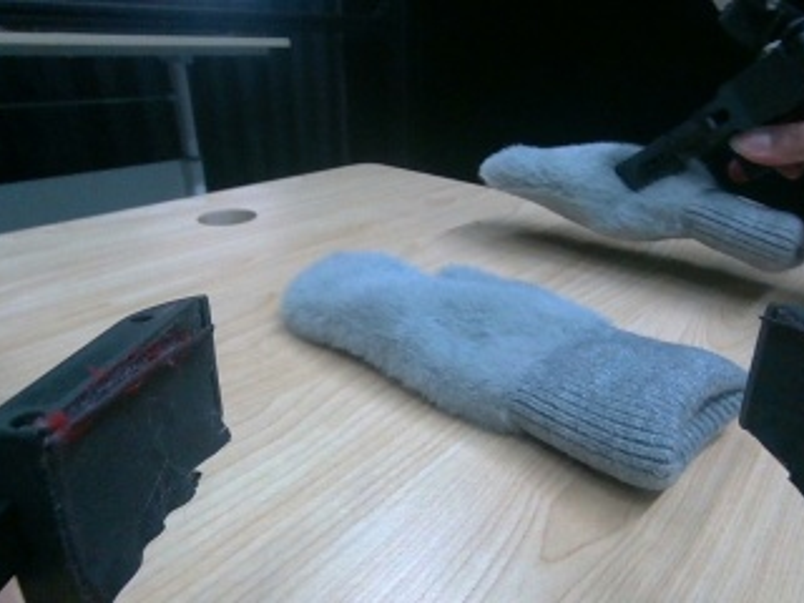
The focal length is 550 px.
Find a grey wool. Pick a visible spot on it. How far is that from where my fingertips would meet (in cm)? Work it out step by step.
Where the fingertips would meet: pixel (476, 338), depth ≈ 11.4 cm
Grey wool: pixel (508, 355), depth ≈ 23.1 cm
Ahead = object depth - fingertip depth = 23.1 - 11.4 = 11.7 cm
Right of the fingertips ≈ 2.4 cm
Down from the fingertips ≈ 1.5 cm
Total distance = √(ahead² + right² + down²) = √(11.7² + 2.4² + 1.5²) = 12.0 cm
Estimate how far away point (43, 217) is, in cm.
127.7
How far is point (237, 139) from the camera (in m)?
1.72
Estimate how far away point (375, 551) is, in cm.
16.9
